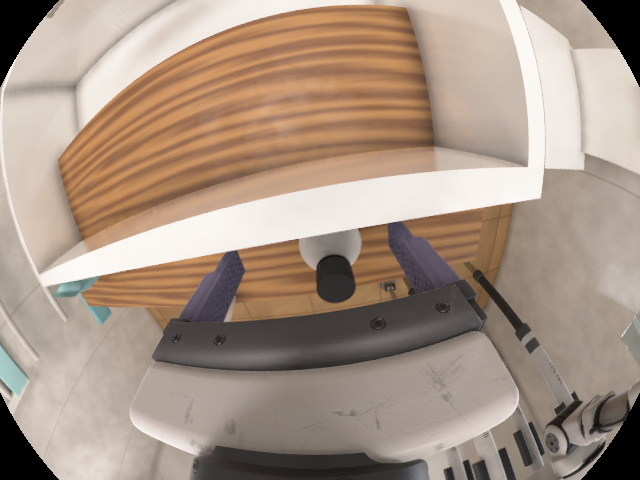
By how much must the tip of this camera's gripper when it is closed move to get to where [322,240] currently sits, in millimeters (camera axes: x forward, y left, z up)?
(11, -8, 5)

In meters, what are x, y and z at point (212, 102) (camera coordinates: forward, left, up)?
(0.199, 0.130, 0.167)

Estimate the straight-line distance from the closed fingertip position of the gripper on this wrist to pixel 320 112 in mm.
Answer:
163

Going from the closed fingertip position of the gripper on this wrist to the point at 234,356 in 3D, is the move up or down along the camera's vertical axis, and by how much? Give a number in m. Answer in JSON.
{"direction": "down", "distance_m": 0.029}

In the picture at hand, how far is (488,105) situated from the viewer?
114 millimetres

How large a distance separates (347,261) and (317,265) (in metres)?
0.022

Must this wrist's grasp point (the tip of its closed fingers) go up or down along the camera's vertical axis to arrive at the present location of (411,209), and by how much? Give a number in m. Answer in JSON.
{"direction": "up", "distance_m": 0.023}

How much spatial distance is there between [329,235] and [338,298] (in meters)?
0.050

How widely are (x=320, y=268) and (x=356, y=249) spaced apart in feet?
0.149

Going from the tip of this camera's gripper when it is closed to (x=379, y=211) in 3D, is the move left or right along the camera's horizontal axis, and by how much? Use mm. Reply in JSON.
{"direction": "right", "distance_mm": 38}

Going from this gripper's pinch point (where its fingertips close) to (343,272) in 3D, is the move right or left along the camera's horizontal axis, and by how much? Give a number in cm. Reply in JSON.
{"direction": "right", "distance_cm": 2.0}

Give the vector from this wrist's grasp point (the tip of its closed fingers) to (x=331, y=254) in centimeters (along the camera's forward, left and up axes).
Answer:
(-0.3, -1.4, -0.4)

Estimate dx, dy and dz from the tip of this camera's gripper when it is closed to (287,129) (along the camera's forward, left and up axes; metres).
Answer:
(0.069, 0.032, 0.133)

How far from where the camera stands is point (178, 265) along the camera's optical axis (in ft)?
0.990

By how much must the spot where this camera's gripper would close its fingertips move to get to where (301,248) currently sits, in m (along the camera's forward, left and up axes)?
(0.029, 0.010, -0.002)

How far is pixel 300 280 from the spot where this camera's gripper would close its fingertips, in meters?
0.175

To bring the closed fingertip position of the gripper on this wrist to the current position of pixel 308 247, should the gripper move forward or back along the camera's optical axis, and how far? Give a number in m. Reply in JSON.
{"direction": "forward", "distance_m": 0.019}

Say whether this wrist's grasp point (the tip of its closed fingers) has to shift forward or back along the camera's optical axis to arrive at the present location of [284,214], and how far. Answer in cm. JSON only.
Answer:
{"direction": "back", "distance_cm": 4.1}

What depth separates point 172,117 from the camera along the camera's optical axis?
20.1cm

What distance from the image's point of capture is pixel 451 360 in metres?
0.039
